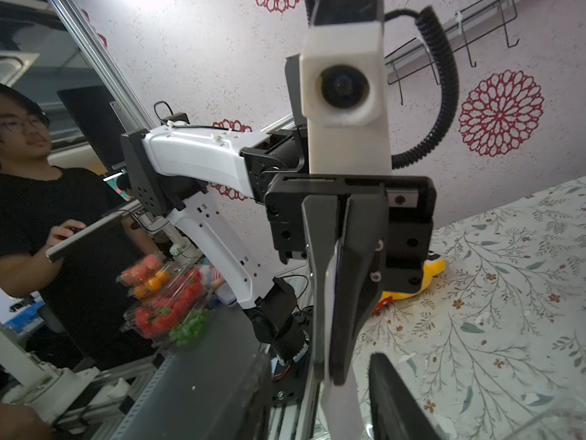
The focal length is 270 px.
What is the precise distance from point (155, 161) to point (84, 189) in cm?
86.1

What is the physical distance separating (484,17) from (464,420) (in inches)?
24.68

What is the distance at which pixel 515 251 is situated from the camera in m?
0.45

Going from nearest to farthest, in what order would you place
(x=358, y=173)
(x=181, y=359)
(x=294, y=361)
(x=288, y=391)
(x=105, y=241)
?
1. (x=358, y=173)
2. (x=288, y=391)
3. (x=294, y=361)
4. (x=181, y=359)
5. (x=105, y=241)

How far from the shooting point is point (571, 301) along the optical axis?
332mm

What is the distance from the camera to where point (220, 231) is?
44.3 centimetres

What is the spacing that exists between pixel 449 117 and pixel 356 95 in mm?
93

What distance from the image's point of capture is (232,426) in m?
0.07

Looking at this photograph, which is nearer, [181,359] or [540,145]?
[540,145]

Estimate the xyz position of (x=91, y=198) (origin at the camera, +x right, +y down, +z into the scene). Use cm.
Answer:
(-70.7, -7.3, 103.3)

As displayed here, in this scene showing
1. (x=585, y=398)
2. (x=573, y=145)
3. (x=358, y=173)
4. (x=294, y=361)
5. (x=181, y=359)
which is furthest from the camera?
(x=181, y=359)

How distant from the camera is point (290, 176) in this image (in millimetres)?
165

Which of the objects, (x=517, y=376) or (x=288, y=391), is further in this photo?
(x=288, y=391)

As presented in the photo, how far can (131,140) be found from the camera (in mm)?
355

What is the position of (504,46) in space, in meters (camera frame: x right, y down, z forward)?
(0.435, -0.331, 0.502)

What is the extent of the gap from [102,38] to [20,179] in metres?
0.49

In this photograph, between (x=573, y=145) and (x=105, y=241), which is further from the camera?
(x=105, y=241)

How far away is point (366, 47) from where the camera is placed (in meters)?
0.09

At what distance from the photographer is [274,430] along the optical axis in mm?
430

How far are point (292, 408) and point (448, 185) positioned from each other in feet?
1.89

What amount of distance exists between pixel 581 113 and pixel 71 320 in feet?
4.84

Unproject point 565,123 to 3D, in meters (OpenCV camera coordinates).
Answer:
(0.602, -0.199, 0.530)

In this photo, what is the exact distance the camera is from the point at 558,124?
53.4cm
